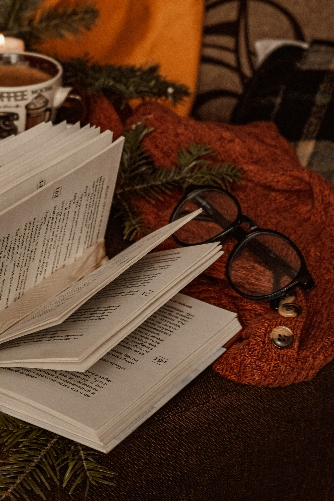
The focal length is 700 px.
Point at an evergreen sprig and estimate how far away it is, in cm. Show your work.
Pixel: (122, 80)
Edges: (63, 70), (189, 92)
Size in the image = √((189 - 63)² + (92 - 70)²) = 128 px
Real size ≈ 11.8 cm
Depth = focal length · real size / size in the image = 700 · 11.8 / 128 = 64.5 cm
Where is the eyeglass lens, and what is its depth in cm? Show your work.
Pixel: (264, 265)
Edges: (231, 279), (295, 251)
Size in the image = √((295 - 231)² + (279 - 251)²) = 70 px
Real size ≈ 4.9 cm
Depth = focal length · real size / size in the image = 700 · 4.9 / 70 = 49.0 cm
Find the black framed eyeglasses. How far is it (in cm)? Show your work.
Pixel: (252, 250)
Edges: (183, 197), (309, 291)
Size in the image = √((309 - 183)² + (291 - 197)²) = 157 px
Real size ≈ 11.3 cm
Depth = focal length · real size / size in the image = 700 · 11.3 / 157 = 50.4 cm
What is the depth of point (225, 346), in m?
0.45
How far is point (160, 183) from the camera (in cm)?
56.7
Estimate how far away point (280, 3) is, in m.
0.69
